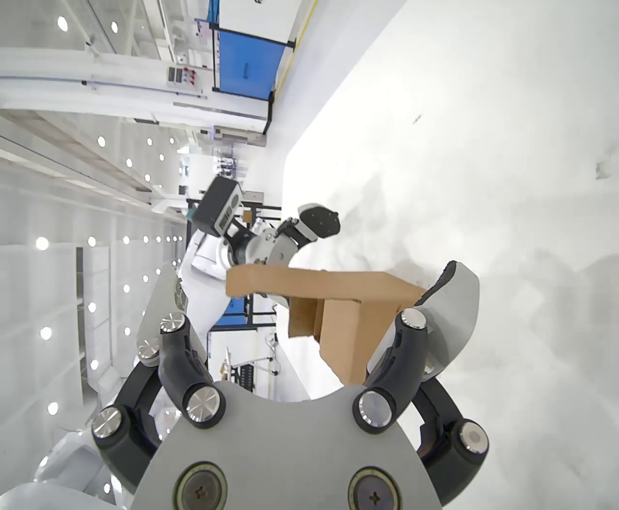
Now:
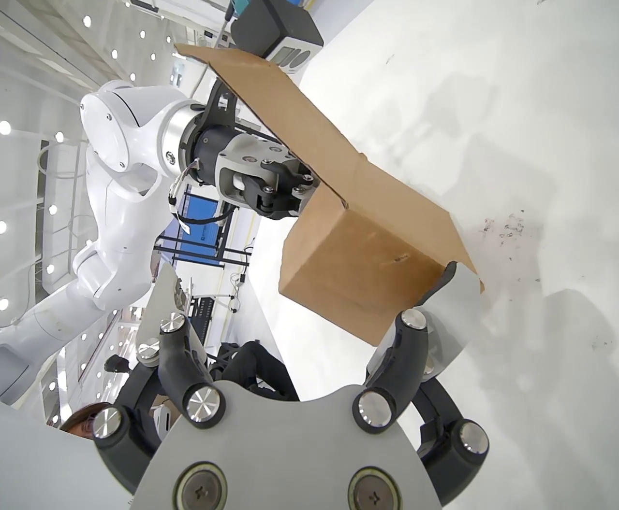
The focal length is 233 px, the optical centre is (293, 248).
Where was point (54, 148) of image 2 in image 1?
[88, 251]
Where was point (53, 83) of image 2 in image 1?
[80, 198]
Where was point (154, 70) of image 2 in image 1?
[164, 167]
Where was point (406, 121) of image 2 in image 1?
[358, 207]
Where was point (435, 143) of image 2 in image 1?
[377, 224]
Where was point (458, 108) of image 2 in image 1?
[384, 200]
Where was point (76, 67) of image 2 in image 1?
[98, 181]
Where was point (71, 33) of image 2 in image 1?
[90, 154]
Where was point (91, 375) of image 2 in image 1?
hidden
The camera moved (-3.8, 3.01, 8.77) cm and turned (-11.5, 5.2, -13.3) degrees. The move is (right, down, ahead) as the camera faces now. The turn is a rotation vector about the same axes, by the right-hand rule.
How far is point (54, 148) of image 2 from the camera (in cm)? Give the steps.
In image 1: (88, 251)
Lens distortion: too large to triangulate
Depth by eye: about 360.9 cm
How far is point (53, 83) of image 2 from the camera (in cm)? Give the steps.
In image 1: (80, 198)
Lens distortion: too large to triangulate
Depth by eye: about 326.0 cm
